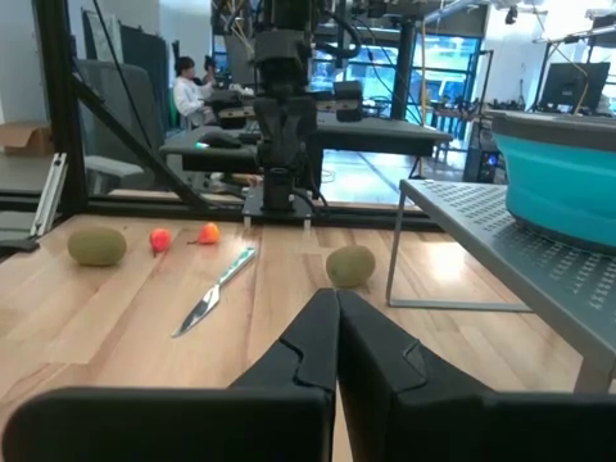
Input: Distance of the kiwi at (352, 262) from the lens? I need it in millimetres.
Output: ~531 millimetres
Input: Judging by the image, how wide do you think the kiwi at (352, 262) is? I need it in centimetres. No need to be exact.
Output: ~6 centimetres
